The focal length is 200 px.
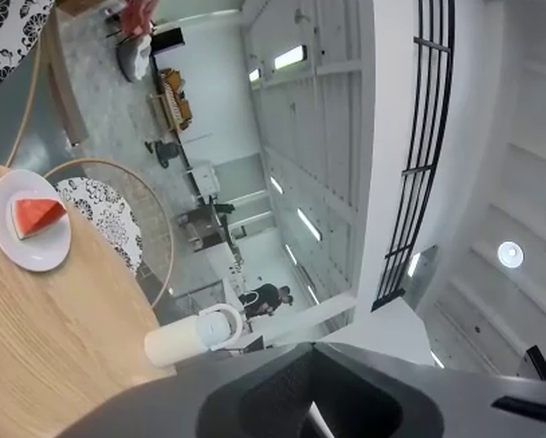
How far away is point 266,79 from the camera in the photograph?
4217 mm

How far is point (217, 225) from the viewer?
4092mm

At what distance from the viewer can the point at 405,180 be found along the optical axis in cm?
223.5

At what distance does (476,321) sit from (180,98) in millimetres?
8682

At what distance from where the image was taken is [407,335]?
307.9 cm

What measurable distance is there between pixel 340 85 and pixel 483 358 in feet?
19.30

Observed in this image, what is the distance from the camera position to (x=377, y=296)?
11.764 feet

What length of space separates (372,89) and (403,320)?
4.13m

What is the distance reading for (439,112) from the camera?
5.978 feet

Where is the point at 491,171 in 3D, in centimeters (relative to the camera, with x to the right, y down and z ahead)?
(368.3, -99.2, 228.8)

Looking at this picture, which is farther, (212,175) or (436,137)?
(212,175)

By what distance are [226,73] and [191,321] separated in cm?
594.4

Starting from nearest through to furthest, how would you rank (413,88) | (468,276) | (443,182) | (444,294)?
(413,88)
(443,182)
(468,276)
(444,294)

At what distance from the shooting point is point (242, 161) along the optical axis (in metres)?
5.90

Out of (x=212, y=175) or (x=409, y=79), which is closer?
(x=409, y=79)

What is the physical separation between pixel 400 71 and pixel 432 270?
4137 mm

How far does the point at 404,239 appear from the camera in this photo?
284.4 cm

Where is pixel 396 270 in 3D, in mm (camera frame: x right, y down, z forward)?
(2314, 950, 3281)

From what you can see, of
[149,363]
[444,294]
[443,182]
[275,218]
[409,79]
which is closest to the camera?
[149,363]

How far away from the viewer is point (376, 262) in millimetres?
2678

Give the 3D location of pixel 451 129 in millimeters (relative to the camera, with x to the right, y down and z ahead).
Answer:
(2253, -1275, 1966)

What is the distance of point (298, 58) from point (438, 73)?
5.443ft

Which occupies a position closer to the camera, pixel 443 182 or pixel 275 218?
pixel 443 182
